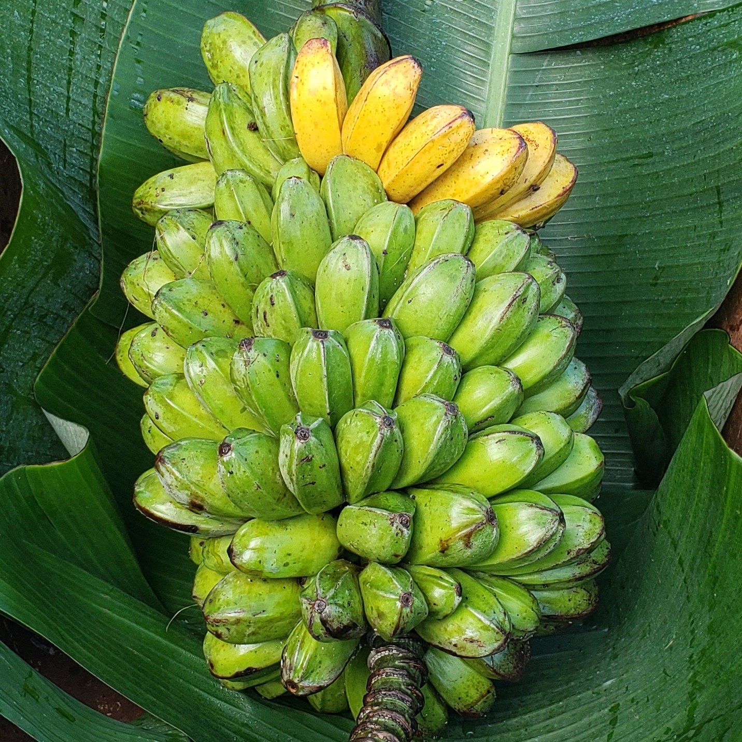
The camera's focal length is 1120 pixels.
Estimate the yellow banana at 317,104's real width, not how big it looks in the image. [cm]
Approximately 4 cm
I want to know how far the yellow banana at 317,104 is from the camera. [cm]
Approximately 79 cm
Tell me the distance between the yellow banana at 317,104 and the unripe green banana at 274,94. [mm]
Approximately 41 mm
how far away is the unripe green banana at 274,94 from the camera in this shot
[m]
Approximately 0.82 m
